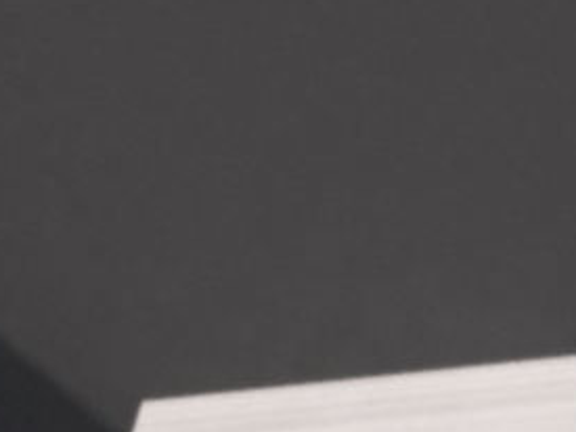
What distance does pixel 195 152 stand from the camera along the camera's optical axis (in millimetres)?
134

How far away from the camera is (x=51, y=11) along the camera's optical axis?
126 millimetres

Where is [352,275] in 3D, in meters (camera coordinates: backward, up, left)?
(-0.141, -0.008, -0.008)

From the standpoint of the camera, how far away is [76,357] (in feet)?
0.501

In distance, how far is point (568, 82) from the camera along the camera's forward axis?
124 millimetres

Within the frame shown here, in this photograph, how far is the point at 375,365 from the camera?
0.148 m

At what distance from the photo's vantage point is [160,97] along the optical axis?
5.14 inches

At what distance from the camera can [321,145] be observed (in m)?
0.131

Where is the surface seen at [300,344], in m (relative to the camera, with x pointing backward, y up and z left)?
(-0.148, -0.017, -0.002)

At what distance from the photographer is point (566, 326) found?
0.465 feet

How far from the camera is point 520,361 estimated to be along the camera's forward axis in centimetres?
14.6
